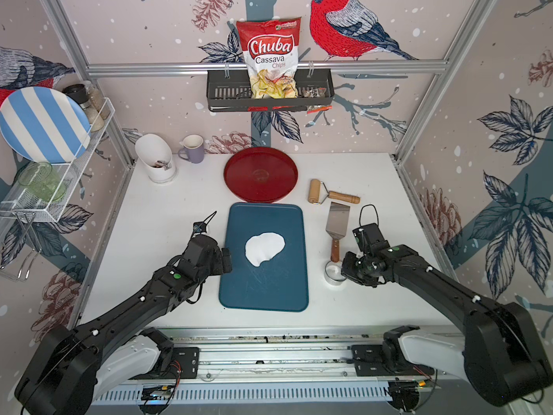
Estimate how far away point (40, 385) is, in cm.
40.0
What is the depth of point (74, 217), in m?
0.92
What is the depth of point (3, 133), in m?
0.67
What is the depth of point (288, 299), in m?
0.85
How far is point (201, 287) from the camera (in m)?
0.74
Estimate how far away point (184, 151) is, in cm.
116.1
